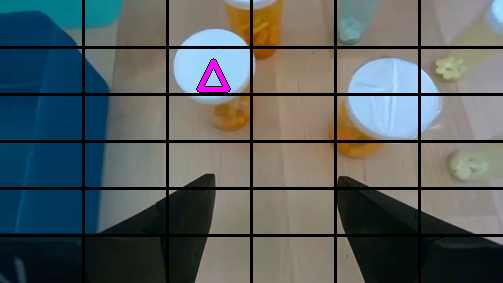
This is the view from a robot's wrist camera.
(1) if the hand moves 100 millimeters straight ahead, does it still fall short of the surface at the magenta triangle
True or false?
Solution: false
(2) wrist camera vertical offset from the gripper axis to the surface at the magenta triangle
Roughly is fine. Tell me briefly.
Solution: Jog 43 millimeters up.
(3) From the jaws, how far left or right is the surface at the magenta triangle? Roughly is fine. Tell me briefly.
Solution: That's 33 millimeters left.
